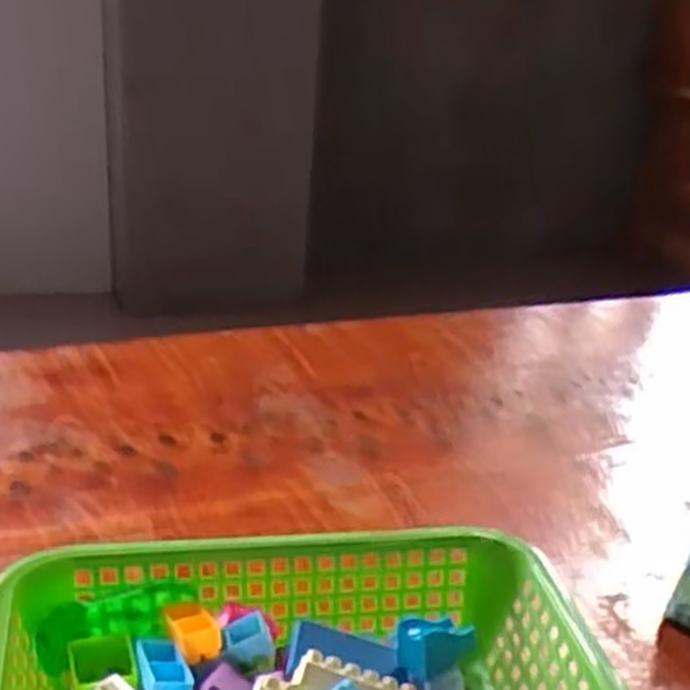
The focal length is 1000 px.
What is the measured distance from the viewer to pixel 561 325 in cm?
115.4

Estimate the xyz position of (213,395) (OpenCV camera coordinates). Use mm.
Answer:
(-117, 47, 902)

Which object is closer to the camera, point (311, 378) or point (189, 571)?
point (189, 571)

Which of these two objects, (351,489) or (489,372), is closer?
(351,489)

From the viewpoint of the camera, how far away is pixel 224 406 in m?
0.88

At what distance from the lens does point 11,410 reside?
0.82 metres

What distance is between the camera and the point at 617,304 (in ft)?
3.93

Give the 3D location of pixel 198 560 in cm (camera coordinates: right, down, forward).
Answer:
(-8.1, 12.0, 55.5)

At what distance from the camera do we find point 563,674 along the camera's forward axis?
50.4 centimetres

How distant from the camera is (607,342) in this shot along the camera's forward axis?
1197 mm

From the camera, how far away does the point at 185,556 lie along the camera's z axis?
0.56m

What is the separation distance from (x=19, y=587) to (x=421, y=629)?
0.682 feet

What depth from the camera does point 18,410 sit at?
82.6 cm

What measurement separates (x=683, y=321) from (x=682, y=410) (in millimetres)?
146

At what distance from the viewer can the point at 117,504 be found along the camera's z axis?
0.71 m

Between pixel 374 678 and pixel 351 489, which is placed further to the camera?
pixel 351 489

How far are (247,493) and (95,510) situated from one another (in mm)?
109

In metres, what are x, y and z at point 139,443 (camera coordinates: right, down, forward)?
(-0.162, 0.078, 0.794)

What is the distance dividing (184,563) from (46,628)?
0.08 meters

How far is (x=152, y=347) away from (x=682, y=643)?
51.6 cm

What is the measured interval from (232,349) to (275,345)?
0.04 m

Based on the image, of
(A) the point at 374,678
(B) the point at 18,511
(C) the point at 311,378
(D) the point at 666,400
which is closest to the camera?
(A) the point at 374,678

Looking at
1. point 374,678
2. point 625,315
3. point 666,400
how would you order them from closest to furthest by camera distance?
point 374,678 < point 625,315 < point 666,400
